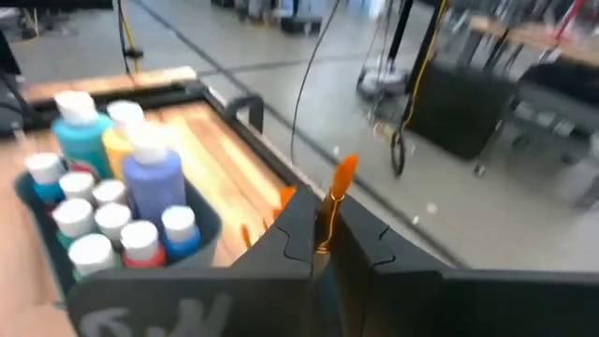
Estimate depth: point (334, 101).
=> 275cm
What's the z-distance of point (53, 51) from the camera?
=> 274cm
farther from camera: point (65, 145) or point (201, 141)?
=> point (201, 141)
